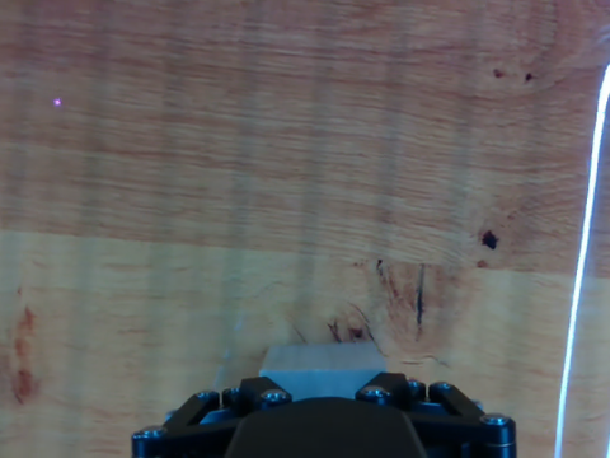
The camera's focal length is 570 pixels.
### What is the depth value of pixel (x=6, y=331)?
32 cm

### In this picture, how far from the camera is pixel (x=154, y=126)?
32 cm

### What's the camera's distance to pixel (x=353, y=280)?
32 cm

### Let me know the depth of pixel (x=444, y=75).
32 cm

